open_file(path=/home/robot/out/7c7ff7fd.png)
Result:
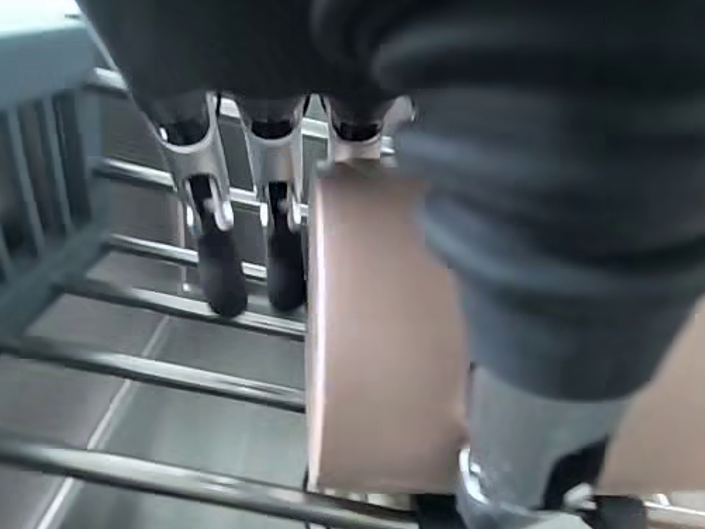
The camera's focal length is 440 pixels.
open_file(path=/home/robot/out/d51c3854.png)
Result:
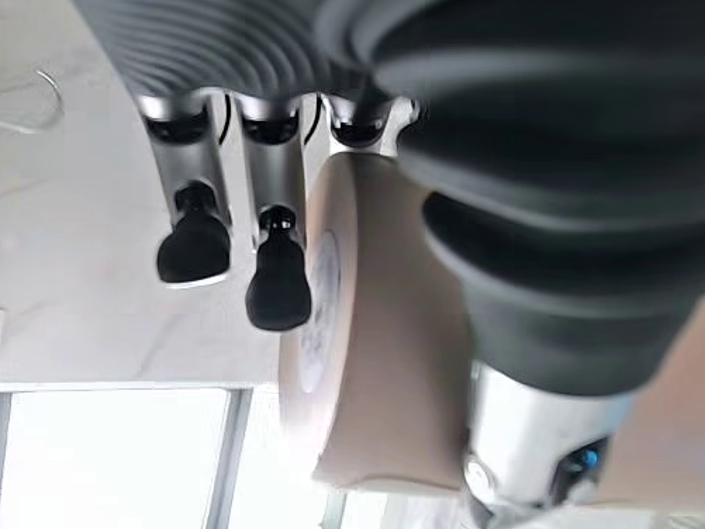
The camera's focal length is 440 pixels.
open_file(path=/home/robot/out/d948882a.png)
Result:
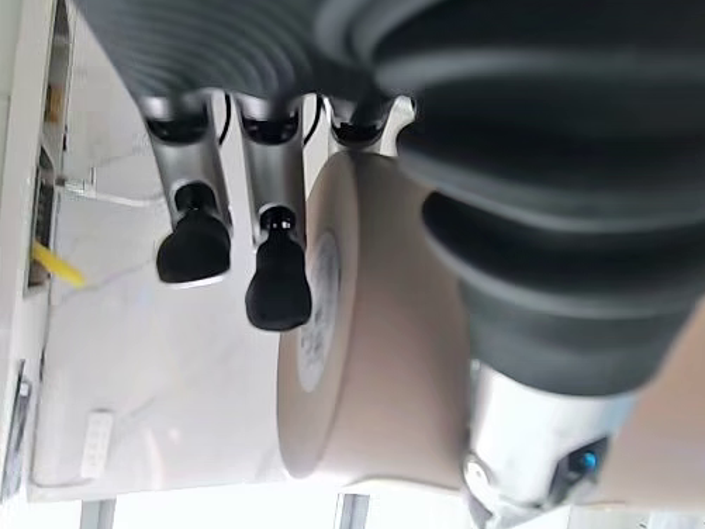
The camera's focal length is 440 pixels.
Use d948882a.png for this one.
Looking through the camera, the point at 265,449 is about 143.5 cm away.
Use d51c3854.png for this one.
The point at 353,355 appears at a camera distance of 9.9 cm.
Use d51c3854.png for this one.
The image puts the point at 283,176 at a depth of 13.1 cm.
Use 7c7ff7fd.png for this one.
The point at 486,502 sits 8.3 cm from the camera.
